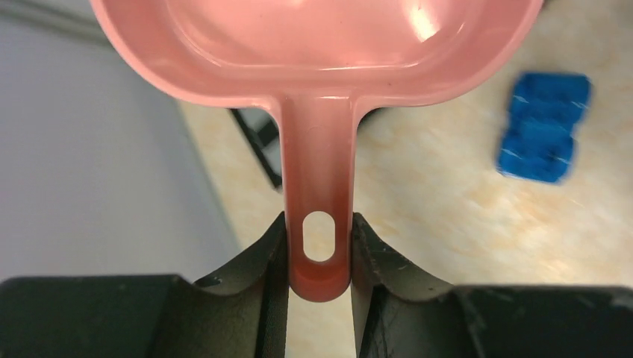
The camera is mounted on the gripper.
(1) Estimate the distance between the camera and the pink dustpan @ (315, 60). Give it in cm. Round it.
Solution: approx. 12 centimeters
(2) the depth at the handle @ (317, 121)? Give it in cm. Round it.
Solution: approx. 11 centimeters
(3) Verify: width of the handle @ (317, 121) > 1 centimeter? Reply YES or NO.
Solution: YES
